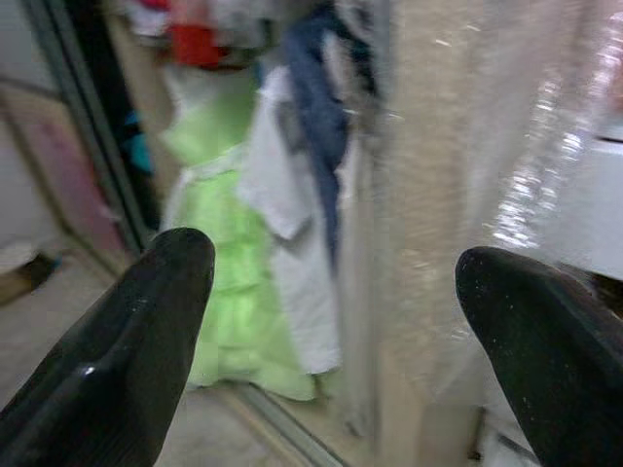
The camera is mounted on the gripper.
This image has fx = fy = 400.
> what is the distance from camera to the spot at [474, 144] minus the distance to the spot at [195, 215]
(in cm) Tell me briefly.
Close to -50.0 centimeters.
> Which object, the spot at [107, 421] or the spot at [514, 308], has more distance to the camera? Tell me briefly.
That's the spot at [514, 308].
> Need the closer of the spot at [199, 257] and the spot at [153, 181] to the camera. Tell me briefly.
the spot at [199, 257]
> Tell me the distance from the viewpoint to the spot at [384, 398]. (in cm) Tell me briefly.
42.4 centimeters from the camera.
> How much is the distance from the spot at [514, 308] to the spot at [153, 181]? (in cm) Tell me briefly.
I get 97.2 centimeters.
